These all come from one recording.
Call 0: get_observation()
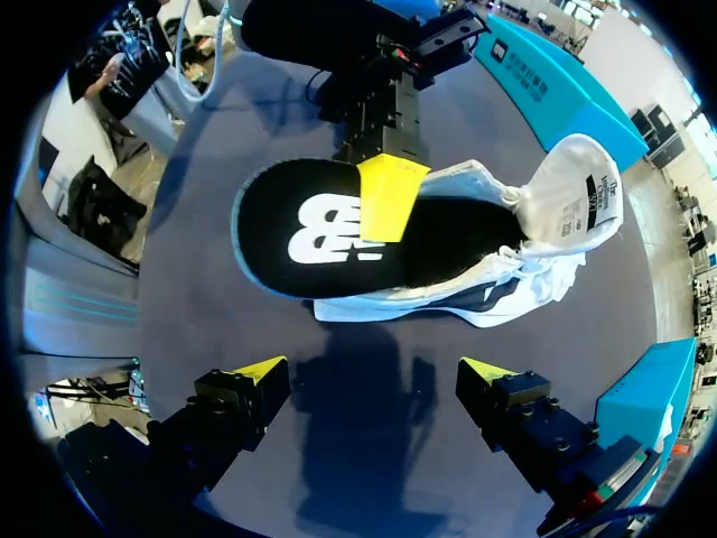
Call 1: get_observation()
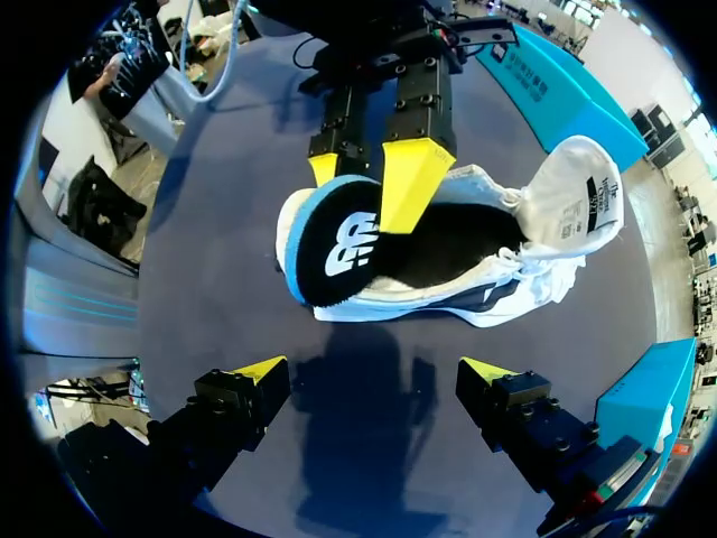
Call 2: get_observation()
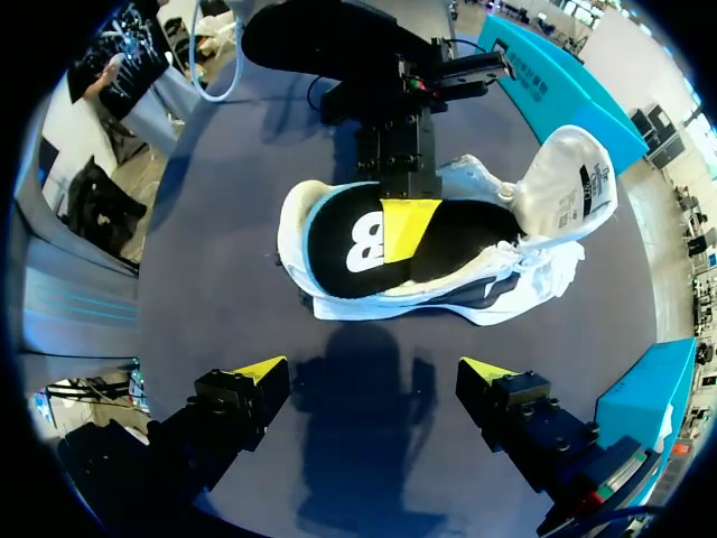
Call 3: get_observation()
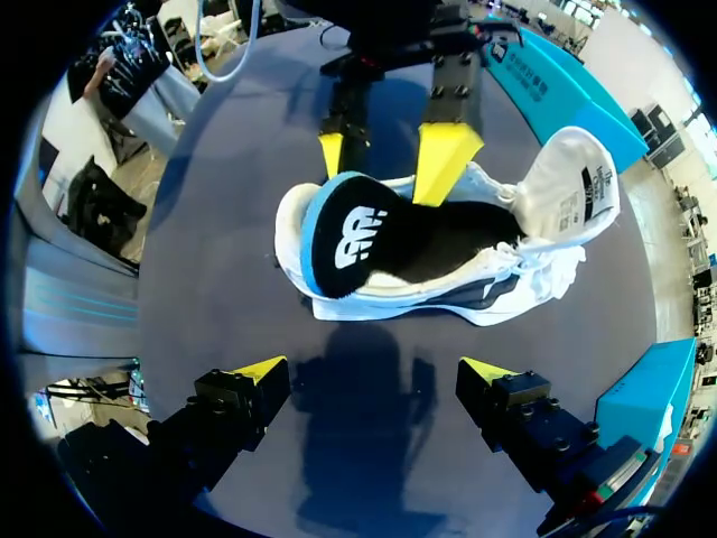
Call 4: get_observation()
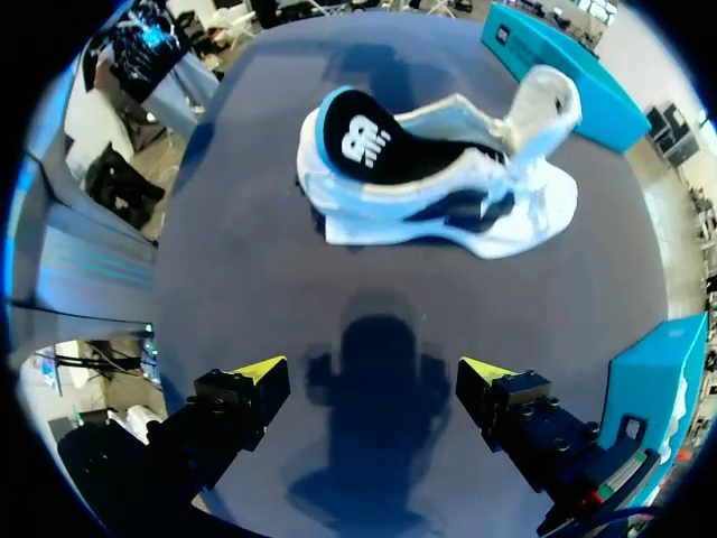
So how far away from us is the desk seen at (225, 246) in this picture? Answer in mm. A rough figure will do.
235 mm

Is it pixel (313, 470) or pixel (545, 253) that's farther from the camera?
pixel (545, 253)

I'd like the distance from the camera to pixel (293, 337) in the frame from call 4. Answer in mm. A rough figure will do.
215 mm

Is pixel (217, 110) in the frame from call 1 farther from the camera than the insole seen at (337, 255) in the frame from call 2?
yes

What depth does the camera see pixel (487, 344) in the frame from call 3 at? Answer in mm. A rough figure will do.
212 mm

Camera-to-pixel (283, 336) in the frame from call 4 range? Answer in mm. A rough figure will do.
215 mm

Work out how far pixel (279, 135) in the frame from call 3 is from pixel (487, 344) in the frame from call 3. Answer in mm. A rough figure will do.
359 mm

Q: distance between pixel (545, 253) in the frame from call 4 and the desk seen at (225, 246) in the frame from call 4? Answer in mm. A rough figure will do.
374 mm

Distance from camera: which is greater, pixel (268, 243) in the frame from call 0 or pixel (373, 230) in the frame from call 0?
pixel (373, 230) in the frame from call 0

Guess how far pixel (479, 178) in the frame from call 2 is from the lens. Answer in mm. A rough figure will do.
131 mm

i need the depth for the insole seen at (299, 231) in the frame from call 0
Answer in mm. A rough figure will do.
84 mm

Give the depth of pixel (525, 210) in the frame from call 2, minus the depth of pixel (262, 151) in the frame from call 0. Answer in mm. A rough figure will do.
-127 mm

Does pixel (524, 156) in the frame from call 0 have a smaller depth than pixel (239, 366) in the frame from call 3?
no

